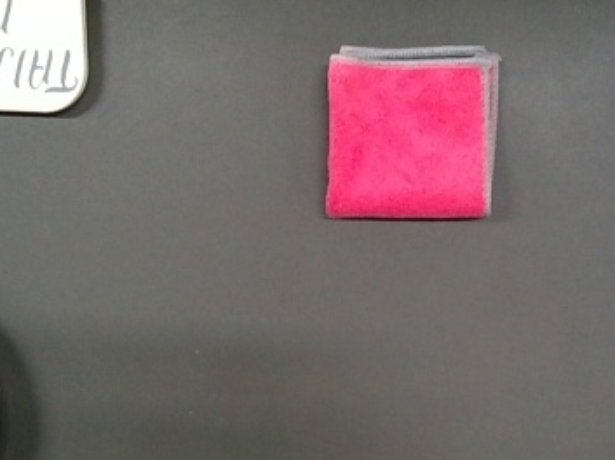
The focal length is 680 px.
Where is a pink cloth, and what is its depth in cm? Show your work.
Position in the image: (413, 110)
Edge pixels: (411, 219), (414, 50)
Size in pixels = √((414 − 411)² + (219 − 50)²) = 169 px
Actual size ≈ 12.0 cm
Distance from the camera = focal length × actual size ÷ size in pixels = 680 × 12.0 ÷ 169 = 48.3 cm
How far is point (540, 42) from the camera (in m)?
0.480
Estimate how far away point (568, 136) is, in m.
0.490
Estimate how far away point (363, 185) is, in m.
0.490
